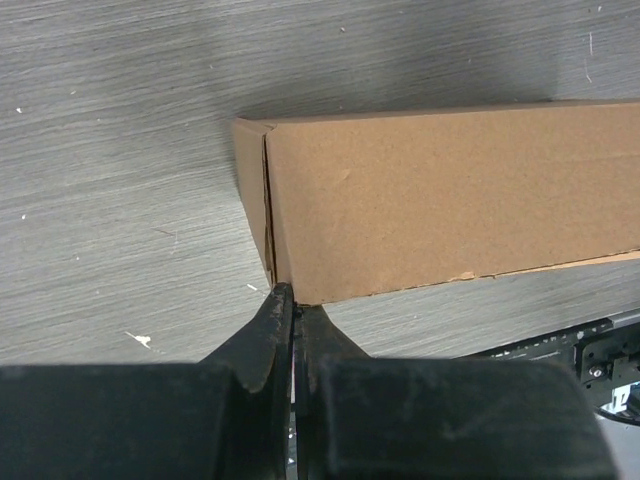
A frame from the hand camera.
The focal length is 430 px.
(1) Looking at this photo, what's the depth of the point at [488, 433] (cm)?
Solution: The point at [488, 433] sits about 3.1cm away.
(2) In three-dimensional space, how far apart are the point at [417, 182] and the point at [602, 138] (cm)?
Solution: I'd say 7.0cm.
(3) The point at [392, 438] is how far from the camera (cm)?
Solution: Depth: 3.1cm.
(4) Estimate the distance that separates the point at [490, 386] and the point at [464, 245]. (Unit: cm)
Solution: roughly 10.5cm
(5) Distance of the point at [417, 182] from the lens (cm)?
Solution: Looks like 13.4cm.
(6) is the camera less than 30cm away from the point at [602, 138]
True or false?
Solution: True.
(7) Work out how far the point at [490, 386] is from the camera's viewpoint. (Unit: cm)
Solution: It's about 3.3cm away.
